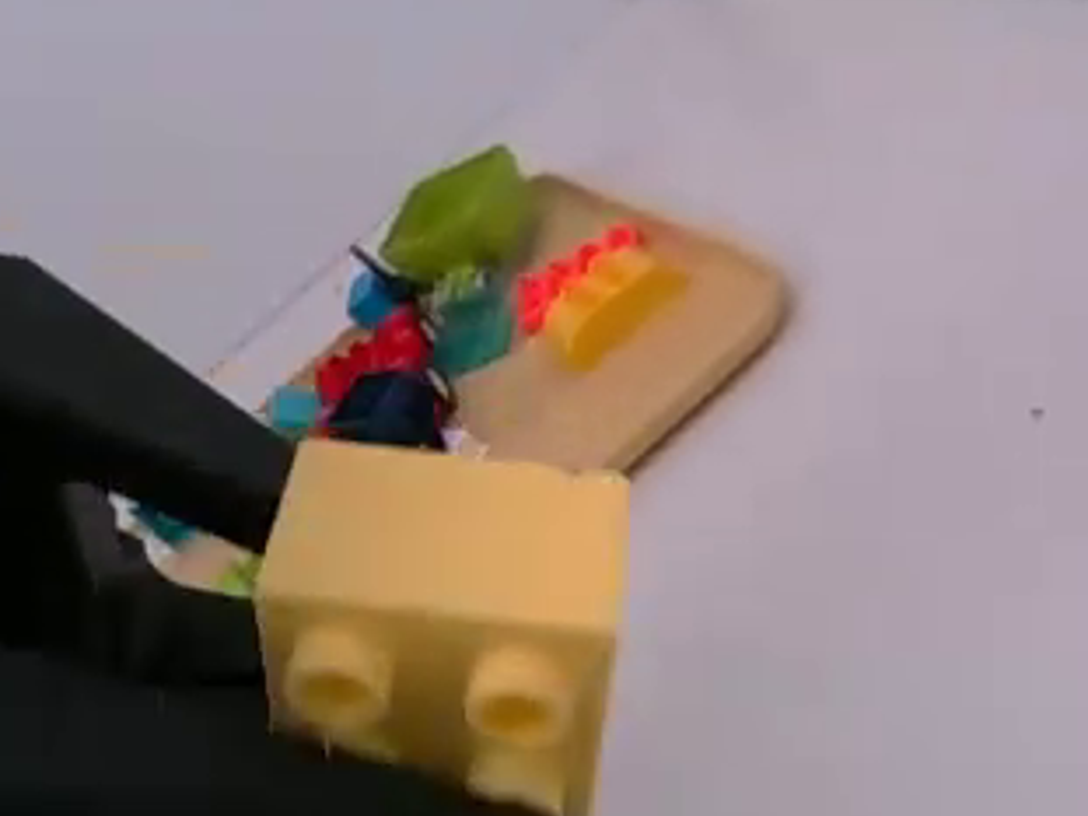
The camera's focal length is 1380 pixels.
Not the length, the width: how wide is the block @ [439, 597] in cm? About 3.1 cm
